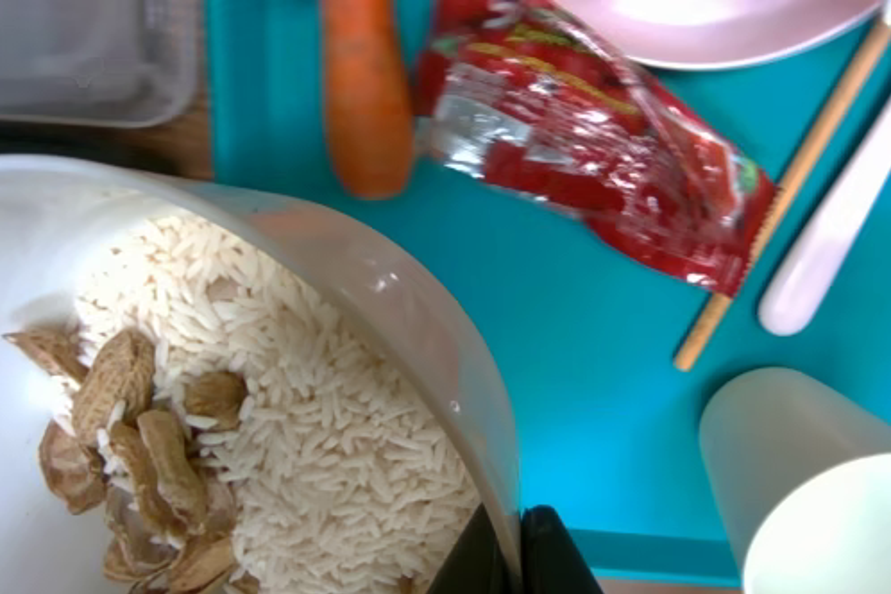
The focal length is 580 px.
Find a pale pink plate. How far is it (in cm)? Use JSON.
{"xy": [680, 34], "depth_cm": 19.0}
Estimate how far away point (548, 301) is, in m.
0.23
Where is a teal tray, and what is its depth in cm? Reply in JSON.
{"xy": [580, 315], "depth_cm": 23.6}
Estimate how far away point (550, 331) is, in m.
0.24
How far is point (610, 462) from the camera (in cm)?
25.9
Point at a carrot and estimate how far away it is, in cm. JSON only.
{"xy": [365, 74], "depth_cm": 18.4}
